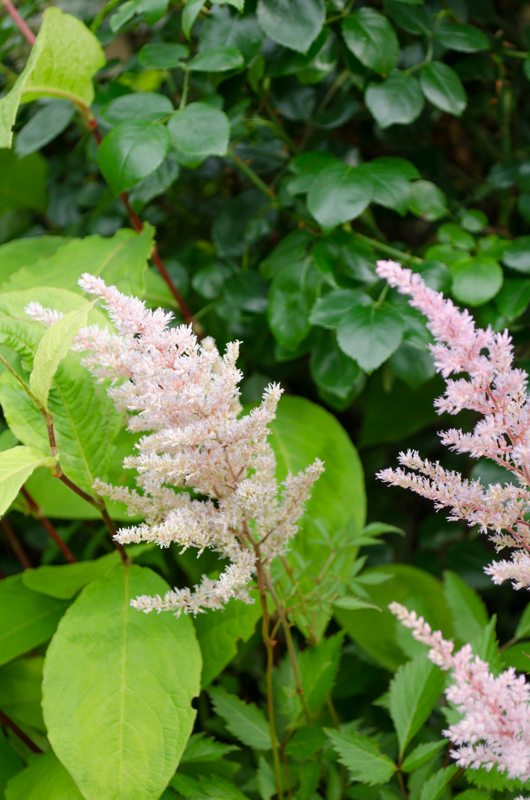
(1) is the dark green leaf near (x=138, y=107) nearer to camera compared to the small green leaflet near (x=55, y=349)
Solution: no
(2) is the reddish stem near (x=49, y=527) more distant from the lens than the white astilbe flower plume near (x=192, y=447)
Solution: yes
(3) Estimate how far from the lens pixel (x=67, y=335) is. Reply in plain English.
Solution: It's 35.4 centimeters away.
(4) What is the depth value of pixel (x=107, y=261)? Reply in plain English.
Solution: Close to 51.3 centimeters.
